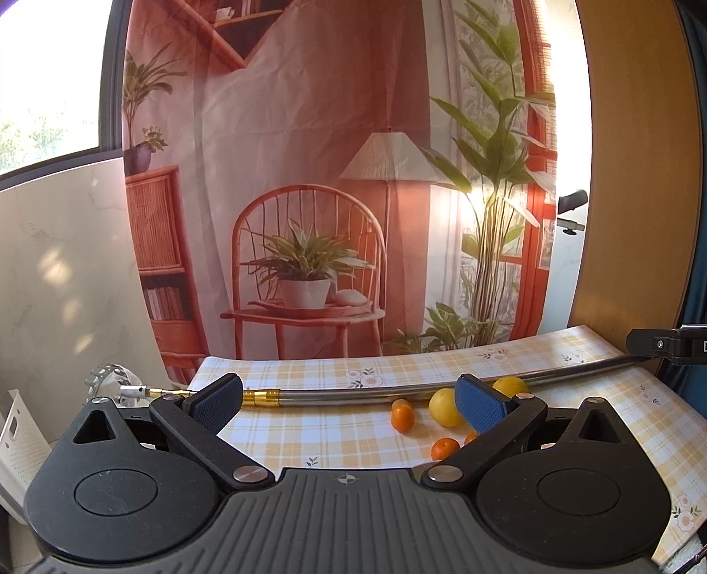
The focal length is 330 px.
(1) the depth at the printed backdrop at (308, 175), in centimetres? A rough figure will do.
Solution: 78 centimetres
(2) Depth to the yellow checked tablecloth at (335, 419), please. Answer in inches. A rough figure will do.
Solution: 19 inches
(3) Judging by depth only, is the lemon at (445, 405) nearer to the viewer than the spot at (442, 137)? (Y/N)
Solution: Y
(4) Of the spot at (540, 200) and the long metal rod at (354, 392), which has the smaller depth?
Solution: the long metal rod at (354, 392)
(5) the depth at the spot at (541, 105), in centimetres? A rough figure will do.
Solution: 67 centimetres
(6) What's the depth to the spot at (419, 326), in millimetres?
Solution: 942 millimetres
